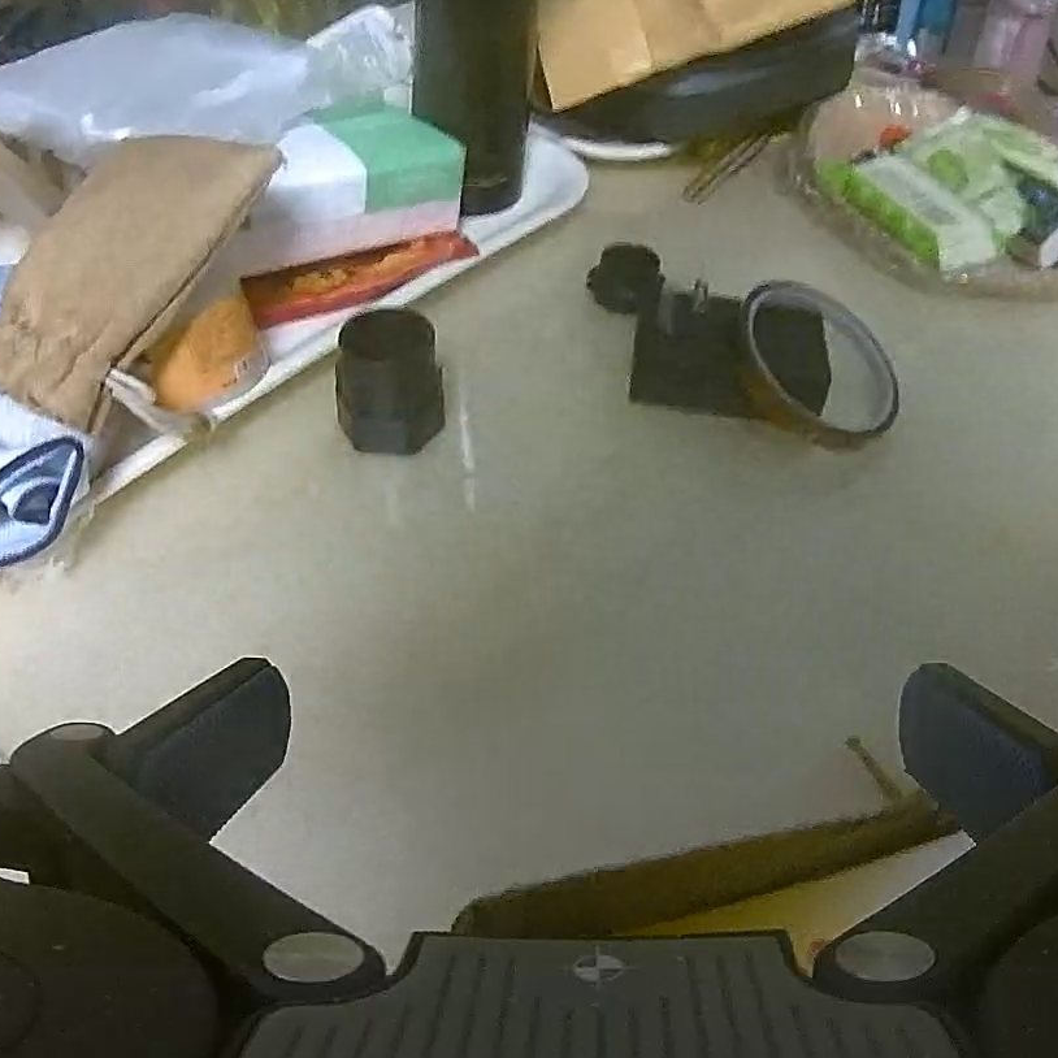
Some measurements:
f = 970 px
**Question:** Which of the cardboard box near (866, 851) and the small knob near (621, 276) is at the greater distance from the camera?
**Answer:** The small knob is the more distant one.

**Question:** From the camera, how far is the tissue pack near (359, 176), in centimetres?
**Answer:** About 42.9 centimetres from the camera.

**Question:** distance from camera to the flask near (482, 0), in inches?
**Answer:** Somewhere near 17.3 inches.

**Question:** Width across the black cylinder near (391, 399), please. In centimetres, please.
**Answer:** Looks like 4.3 centimetres.

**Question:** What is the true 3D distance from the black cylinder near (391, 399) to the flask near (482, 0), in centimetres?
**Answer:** I'd say 21.5 centimetres.

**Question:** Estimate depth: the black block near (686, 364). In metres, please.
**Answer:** 0.410 metres, roughly.

